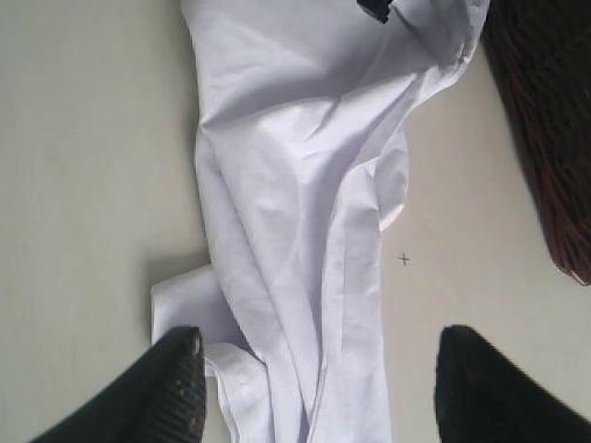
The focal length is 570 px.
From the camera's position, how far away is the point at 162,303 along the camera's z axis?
0.414 meters

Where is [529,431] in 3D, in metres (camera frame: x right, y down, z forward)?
(0.032, 0.028, 0.078)

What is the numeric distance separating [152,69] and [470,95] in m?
0.261

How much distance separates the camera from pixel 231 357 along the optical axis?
16.37 inches

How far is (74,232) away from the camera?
41.5cm

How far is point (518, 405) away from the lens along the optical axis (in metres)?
0.085

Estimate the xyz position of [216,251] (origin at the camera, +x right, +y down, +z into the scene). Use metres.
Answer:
(-0.058, 0.022, 0.425)

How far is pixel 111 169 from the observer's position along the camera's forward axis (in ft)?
1.395

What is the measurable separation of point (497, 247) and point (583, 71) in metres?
0.149

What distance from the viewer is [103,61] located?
17.19 inches

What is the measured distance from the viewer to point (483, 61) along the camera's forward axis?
0.490 m

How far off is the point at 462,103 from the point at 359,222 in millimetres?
140

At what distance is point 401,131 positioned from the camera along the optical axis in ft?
1.521

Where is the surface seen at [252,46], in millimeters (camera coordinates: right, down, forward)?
(-33, -134, 439)

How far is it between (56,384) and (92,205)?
4.86 inches

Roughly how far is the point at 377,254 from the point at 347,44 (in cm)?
17.0

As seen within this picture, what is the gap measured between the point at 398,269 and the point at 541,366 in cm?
13.9

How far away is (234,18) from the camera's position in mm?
433
